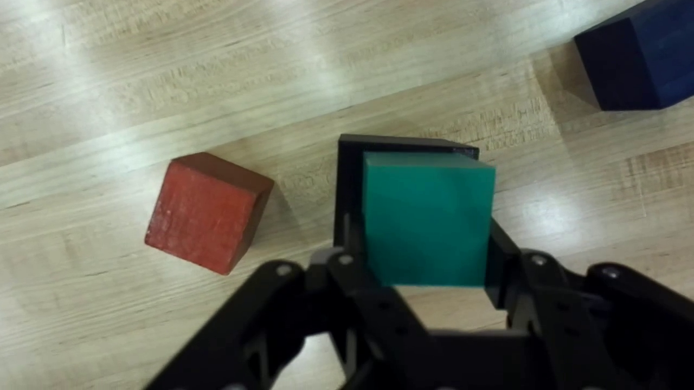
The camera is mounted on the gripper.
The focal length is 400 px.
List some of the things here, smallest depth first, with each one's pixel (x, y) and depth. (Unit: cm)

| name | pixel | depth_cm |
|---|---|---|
| black block | [352, 148] | 18.6 |
| dark blue block | [641, 57] | 19.2 |
| red wooden block | [209, 209] | 21.3 |

